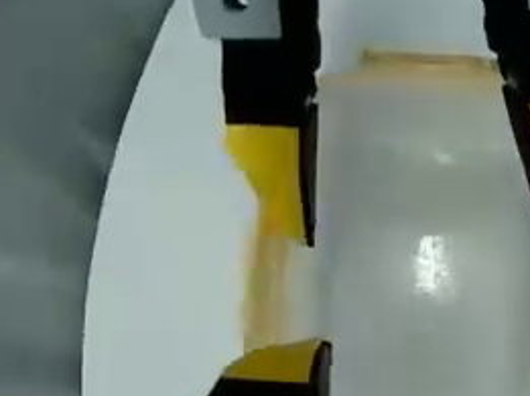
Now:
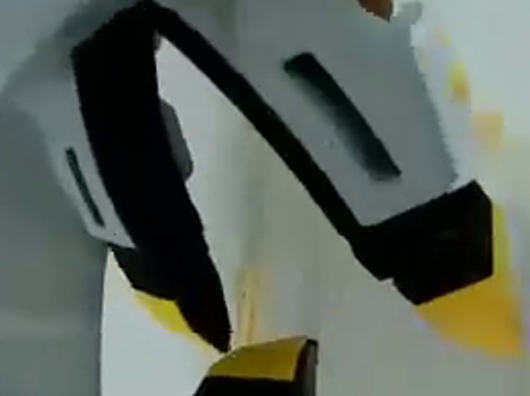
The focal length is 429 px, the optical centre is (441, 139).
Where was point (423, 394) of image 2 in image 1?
[428, 361]
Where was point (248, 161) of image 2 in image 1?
hidden
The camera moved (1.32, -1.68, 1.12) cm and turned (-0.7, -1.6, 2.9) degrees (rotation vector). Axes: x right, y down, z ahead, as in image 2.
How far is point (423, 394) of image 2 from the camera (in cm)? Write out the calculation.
In image 1: (428, 361)
Lens distortion: too large to triangulate
Depth ≈ 18.0 cm
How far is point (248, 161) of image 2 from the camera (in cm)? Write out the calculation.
In image 1: hidden, so can't triangulate
Depth ≈ 22.8 cm
